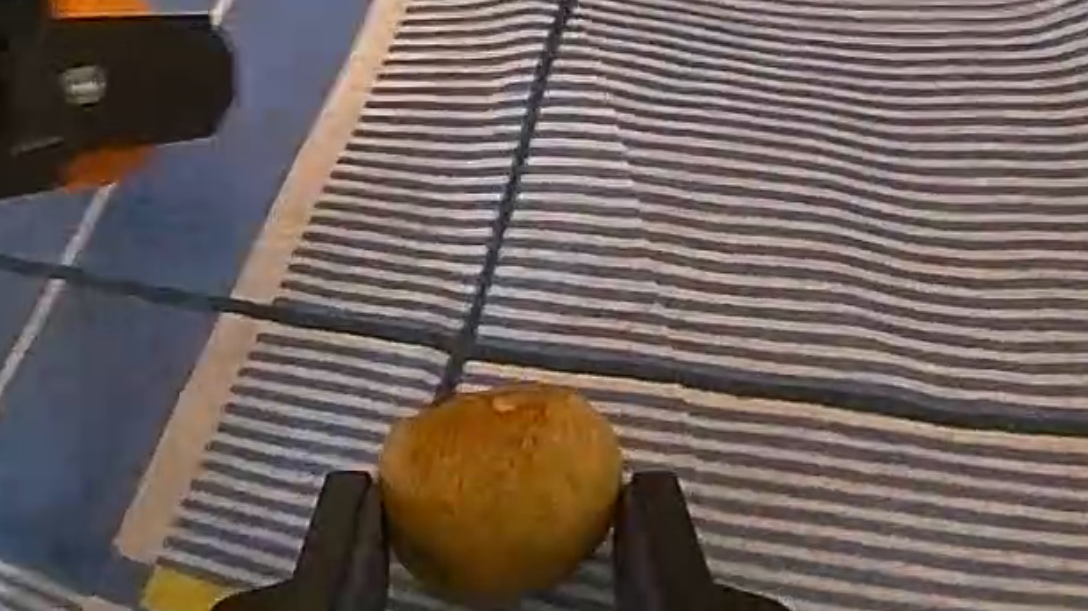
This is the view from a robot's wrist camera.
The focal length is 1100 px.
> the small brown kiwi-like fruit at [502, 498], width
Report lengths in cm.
2.5 cm
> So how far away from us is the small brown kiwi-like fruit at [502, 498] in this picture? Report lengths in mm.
109 mm
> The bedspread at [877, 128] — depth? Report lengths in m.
0.158 m
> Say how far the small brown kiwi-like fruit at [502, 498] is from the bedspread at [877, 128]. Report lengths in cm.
8.6 cm
